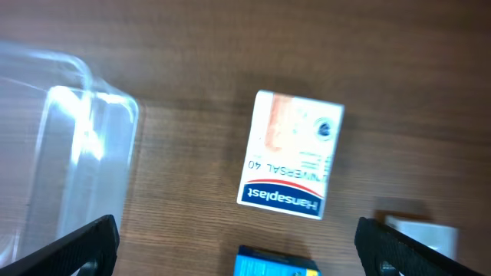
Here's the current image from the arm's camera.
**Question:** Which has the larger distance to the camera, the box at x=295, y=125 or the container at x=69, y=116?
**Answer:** the container

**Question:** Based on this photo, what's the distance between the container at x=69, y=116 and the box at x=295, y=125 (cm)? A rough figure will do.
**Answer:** approximately 25cm

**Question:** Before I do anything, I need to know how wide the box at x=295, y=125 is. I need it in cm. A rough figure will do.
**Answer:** approximately 8cm

